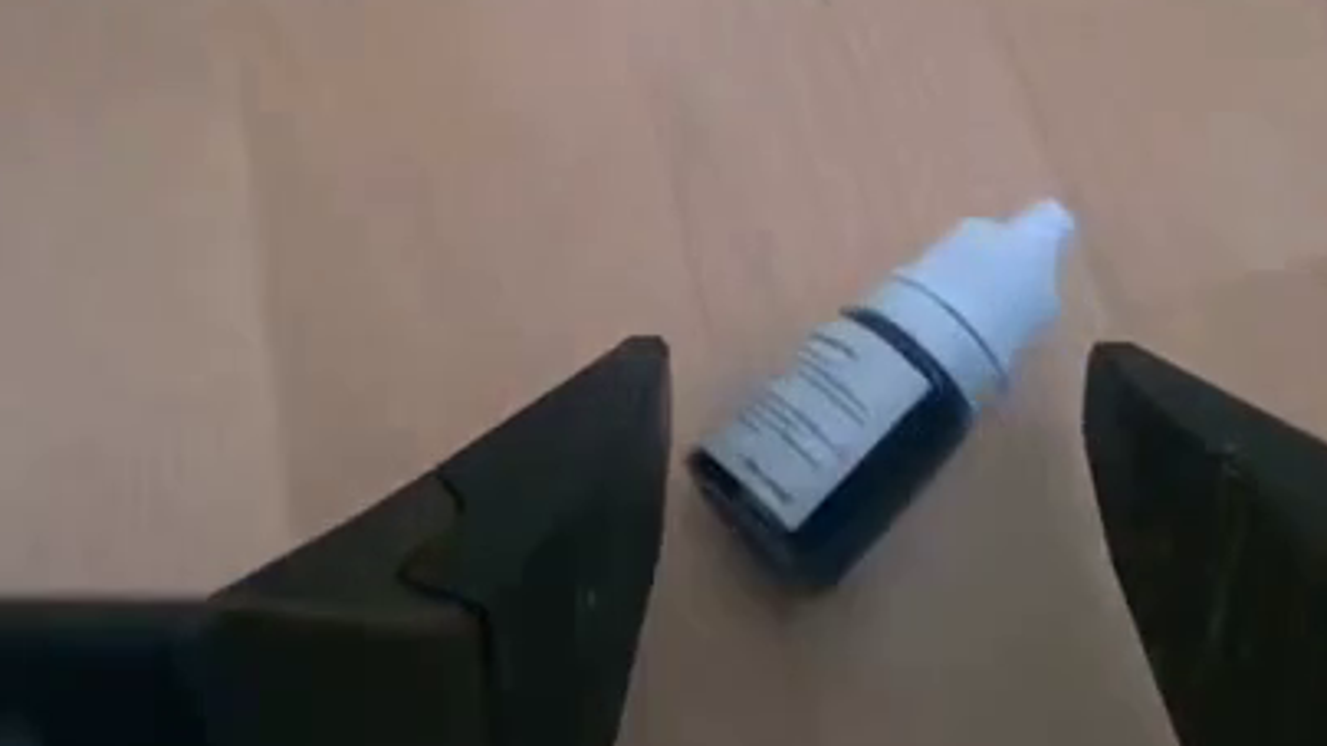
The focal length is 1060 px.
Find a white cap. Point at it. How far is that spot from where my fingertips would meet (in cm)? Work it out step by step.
Where the fingertips would meet: at (887, 404), depth ≈ 10.9 cm
White cap: at (970, 300), depth ≈ 10.8 cm
Ahead = object depth - fingertip depth = 10.8 - 10.9 = -0.1 cm
Right of the fingertips ≈ 0.8 cm
Down from the fingertips ≈ -1.1 cm
Distance = √(ahead² + right² + down²) = √((-0.1)² + 0.8² + (-1.1)²) = 1.4 cm
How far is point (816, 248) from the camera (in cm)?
12.5
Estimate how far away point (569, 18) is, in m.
0.135
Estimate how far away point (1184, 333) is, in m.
0.125
